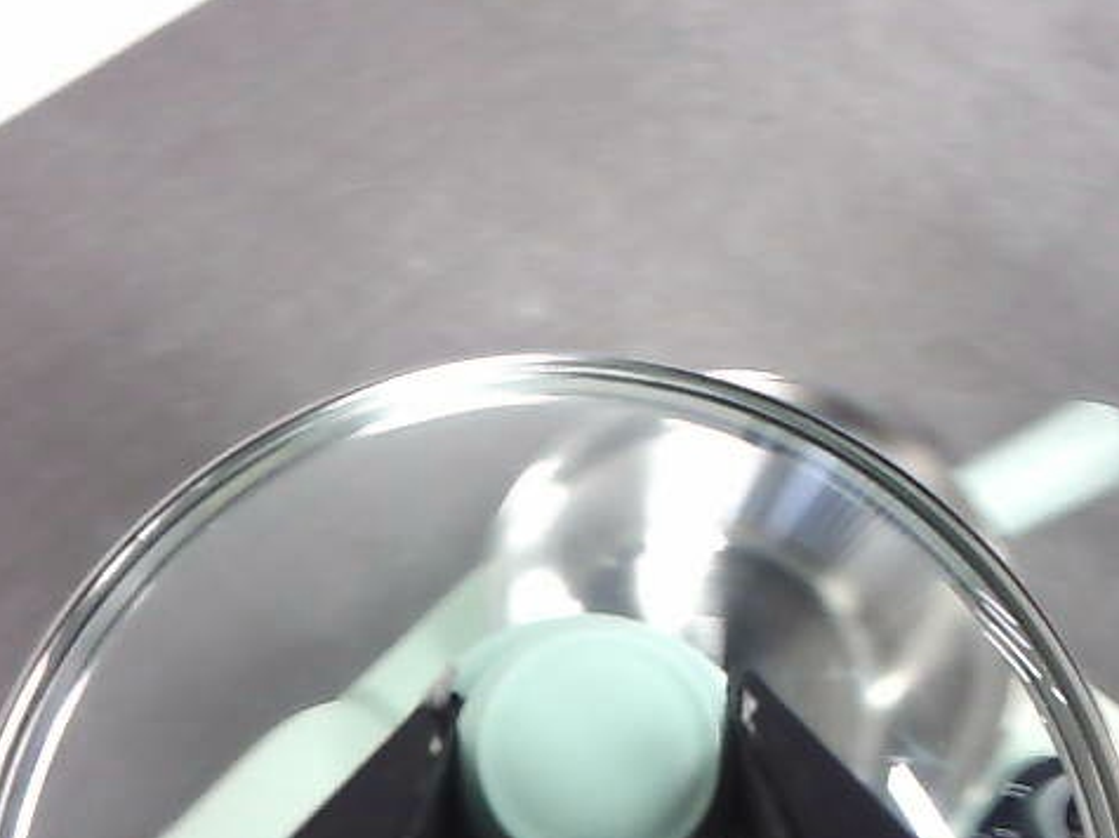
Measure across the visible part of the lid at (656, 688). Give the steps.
Physical span ≈ 15.0 cm
Edges: (20, 688), (1084, 688)
Apparent span = 1084 - 20 = 1064 px
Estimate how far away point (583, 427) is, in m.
0.180
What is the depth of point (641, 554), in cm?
17.7
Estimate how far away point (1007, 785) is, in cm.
19.7
